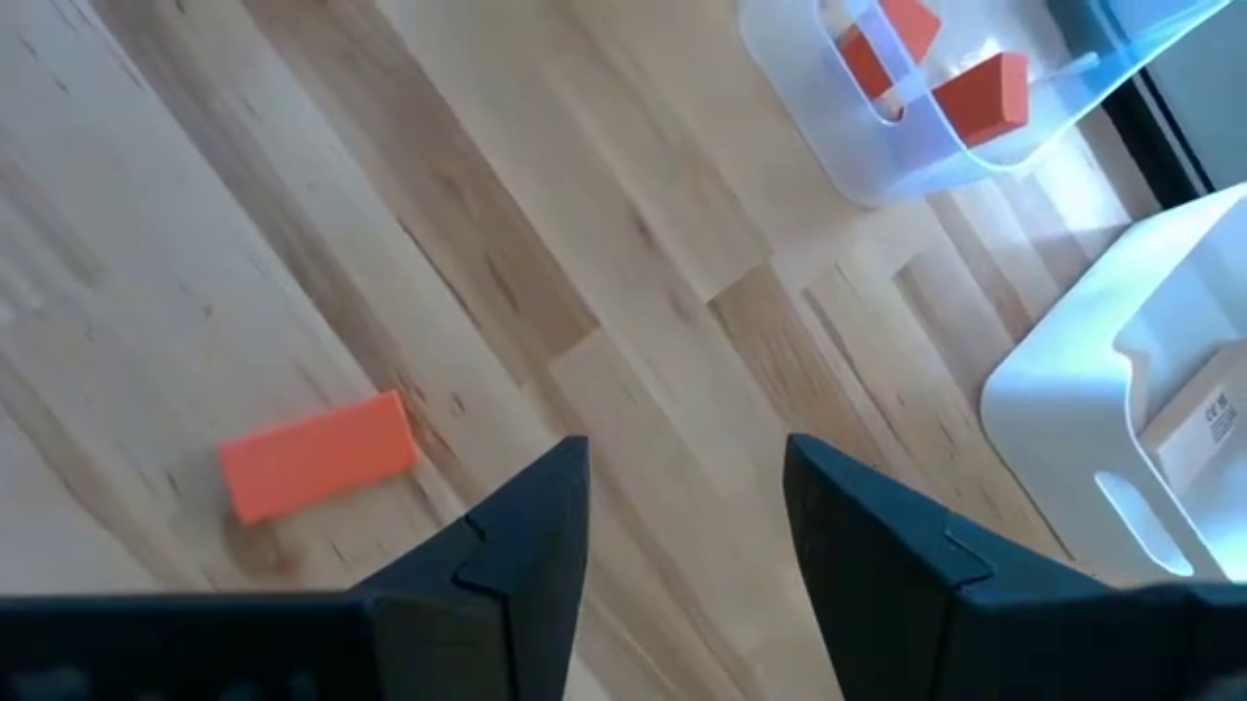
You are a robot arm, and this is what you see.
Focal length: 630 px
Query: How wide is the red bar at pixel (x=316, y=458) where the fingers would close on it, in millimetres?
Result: 31 mm
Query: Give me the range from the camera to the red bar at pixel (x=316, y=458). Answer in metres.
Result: 0.223 m
